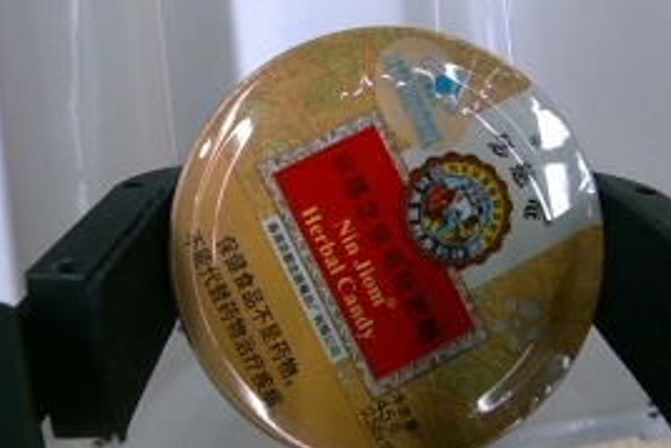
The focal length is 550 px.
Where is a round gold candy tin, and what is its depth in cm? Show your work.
Location: (386, 221)
Edge pixels: (174, 242), (602, 242)
Size in pixels = 602 - 174 = 428 px
Actual size ≈ 6.5 cm
Depth = focal length × actual size / size in pixels = 550 × 6.5 / 428 = 8.4 cm
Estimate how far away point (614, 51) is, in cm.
25.3
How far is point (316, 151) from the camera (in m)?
0.081
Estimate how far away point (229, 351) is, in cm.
8.0
